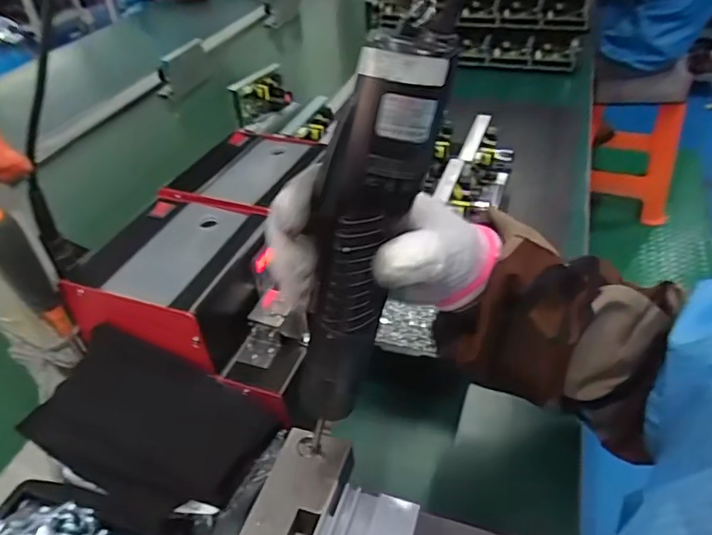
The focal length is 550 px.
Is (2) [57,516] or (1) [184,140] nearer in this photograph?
(2) [57,516]

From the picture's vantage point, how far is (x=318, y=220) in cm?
25.0

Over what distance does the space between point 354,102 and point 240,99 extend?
0.761 meters

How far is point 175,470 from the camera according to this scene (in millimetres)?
340

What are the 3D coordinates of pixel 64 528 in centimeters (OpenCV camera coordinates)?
(-18.2, 16.3, 32.9)

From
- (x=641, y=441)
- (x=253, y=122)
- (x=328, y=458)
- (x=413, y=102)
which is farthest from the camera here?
(x=253, y=122)

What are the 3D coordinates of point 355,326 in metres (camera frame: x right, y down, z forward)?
(0.000, 0.029, 0.269)

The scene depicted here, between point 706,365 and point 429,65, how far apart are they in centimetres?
20.2

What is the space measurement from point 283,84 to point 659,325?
2.569ft

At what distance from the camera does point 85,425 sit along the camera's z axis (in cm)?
35.8

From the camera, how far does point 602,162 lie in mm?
1652

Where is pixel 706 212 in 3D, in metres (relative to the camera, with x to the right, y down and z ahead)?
(1.058, -0.165, 1.690)

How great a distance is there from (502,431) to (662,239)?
4.770 feet

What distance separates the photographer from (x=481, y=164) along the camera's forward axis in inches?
26.77

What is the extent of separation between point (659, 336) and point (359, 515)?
0.216 meters

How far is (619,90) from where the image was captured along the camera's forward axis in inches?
55.59

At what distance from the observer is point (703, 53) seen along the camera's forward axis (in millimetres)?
1946

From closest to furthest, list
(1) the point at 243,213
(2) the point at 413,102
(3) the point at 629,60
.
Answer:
(2) the point at 413,102 → (1) the point at 243,213 → (3) the point at 629,60

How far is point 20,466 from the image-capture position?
458 millimetres

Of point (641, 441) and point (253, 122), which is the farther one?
point (253, 122)

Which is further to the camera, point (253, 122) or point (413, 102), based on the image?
point (253, 122)

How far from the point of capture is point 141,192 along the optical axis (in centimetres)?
97.6

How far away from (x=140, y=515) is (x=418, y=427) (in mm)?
239
